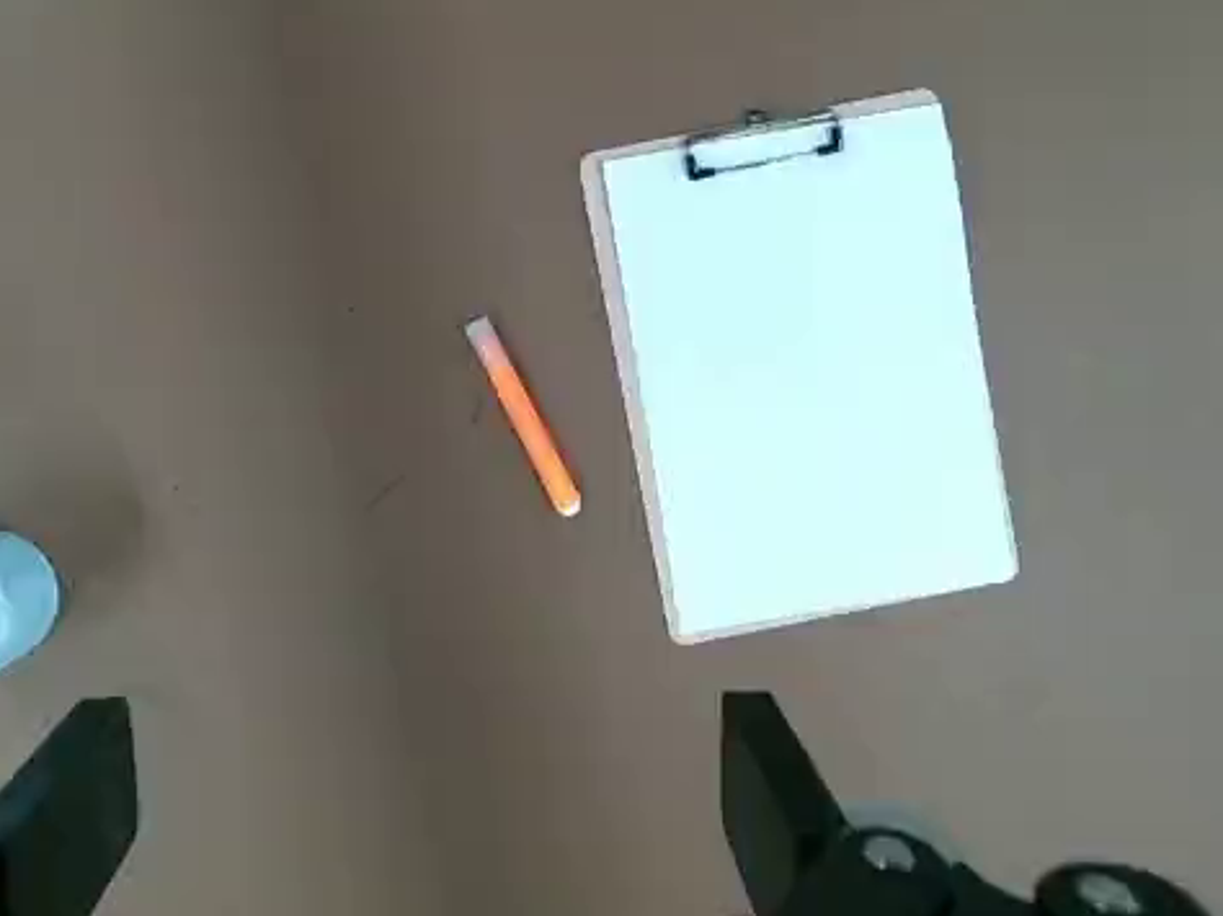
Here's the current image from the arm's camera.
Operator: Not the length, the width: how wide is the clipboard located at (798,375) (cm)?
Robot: About 22.0cm.
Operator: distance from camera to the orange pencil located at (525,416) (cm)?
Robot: About 61.2cm.
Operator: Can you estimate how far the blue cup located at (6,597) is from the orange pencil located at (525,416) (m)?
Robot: They're about 0.316m apart.
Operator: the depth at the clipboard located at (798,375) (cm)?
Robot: About 61.2cm.
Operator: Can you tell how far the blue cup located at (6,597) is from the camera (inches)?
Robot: I'd estimate 22.3in.
